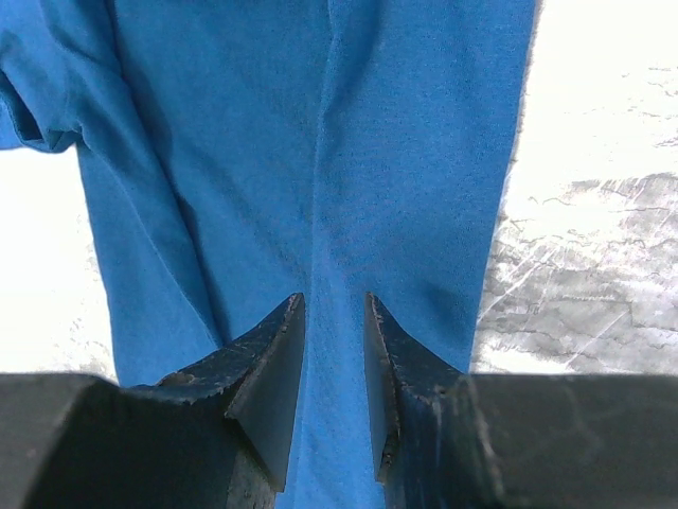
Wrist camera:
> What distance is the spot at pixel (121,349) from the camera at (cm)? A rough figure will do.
27 centimeters.
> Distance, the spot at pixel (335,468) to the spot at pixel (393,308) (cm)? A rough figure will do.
10 centimeters.
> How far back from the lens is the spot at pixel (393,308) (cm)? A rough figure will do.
18 centimeters.
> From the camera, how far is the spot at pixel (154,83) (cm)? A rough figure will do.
21 centimeters.
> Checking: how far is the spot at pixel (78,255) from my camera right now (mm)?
284 millimeters.
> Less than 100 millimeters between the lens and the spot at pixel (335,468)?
No.
